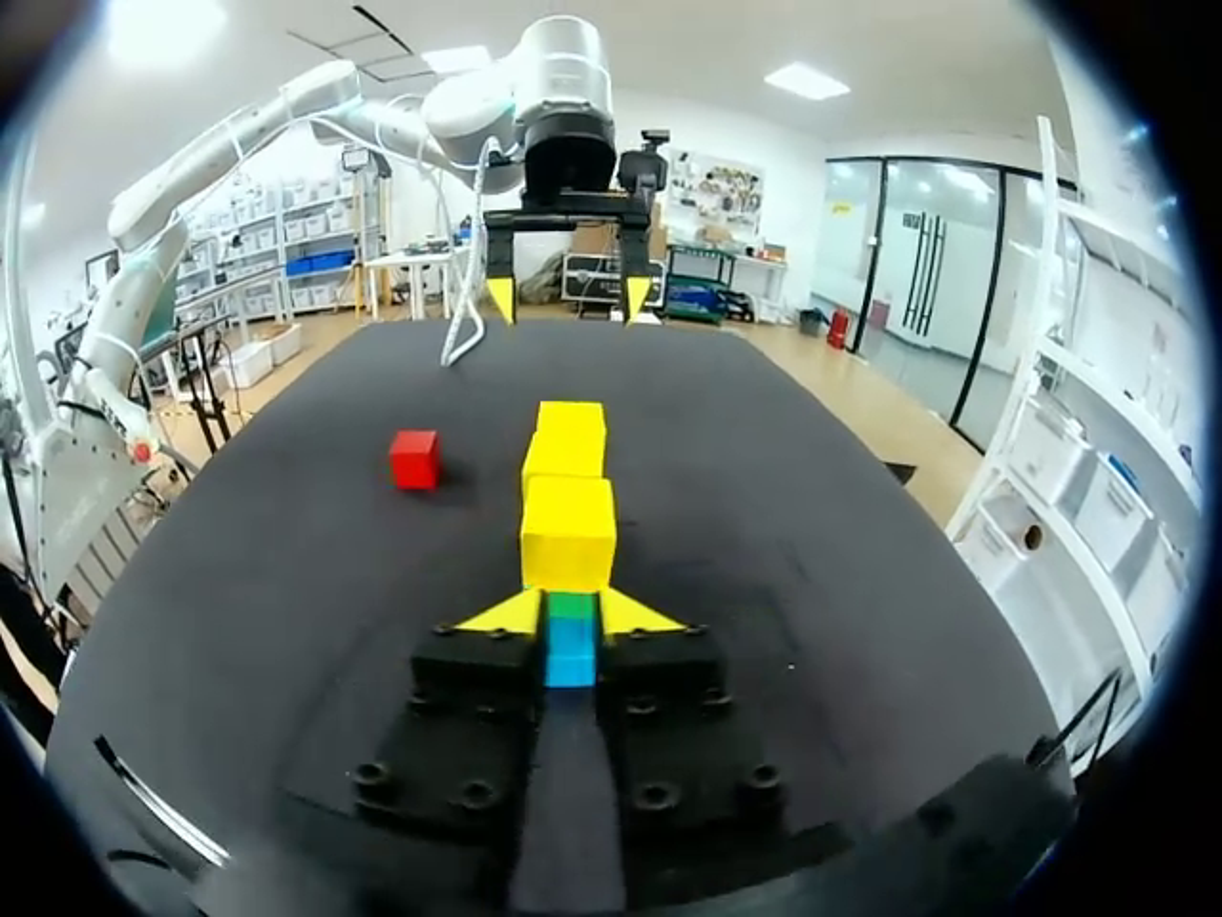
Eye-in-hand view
Operator: To make the yellow cube at (569, 511) as far from the camera as the red cube at (417, 447), which way would the yellow cube at (569, 511) need to move, away from the camera or toward the camera?
Robot: Away from the camera.
Operator: Moving straight at a fixed speed, which of the red cube at (417, 447) or the yellow cube at (569, 511) would take the camera more seconds to touch?
Robot: The red cube.
